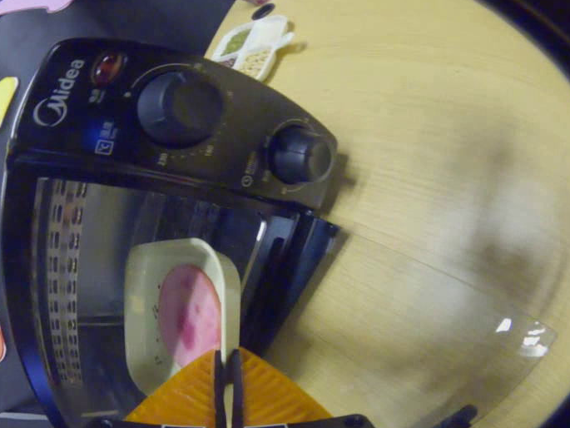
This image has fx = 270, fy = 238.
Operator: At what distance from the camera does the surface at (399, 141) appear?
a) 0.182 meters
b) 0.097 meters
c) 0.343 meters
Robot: a)
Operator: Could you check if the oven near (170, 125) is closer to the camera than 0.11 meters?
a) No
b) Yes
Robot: b)
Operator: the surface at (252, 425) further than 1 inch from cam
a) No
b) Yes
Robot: b)
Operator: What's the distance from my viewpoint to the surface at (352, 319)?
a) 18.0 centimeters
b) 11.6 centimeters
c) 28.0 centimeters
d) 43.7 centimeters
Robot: a)
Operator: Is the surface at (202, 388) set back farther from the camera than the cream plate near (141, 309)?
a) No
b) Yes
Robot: a)
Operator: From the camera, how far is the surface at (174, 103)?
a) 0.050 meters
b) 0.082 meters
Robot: b)
